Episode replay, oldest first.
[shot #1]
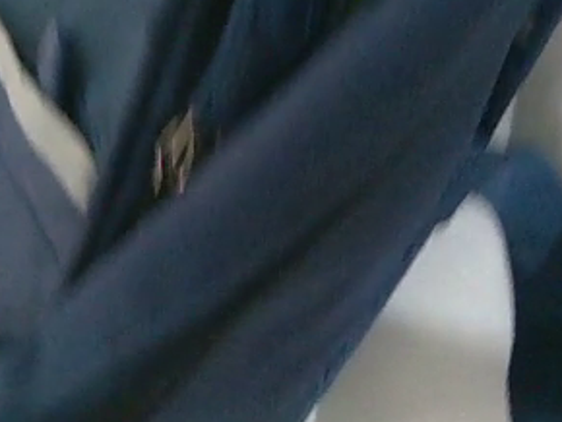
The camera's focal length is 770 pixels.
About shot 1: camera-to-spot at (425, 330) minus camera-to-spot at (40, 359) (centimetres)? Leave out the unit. 8.6
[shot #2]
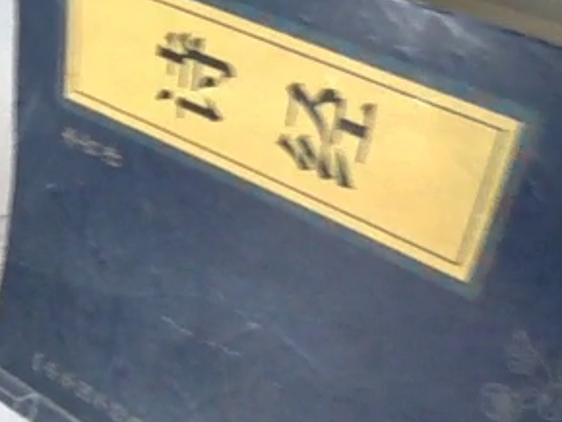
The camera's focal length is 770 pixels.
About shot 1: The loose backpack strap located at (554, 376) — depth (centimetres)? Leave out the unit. 18.4
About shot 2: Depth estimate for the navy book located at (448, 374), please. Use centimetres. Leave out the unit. 13.3
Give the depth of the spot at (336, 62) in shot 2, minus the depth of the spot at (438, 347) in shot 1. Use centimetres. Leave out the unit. -9.0
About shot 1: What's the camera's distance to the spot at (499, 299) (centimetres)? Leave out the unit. 20.1
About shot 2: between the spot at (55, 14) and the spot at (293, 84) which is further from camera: spot at (55, 14)
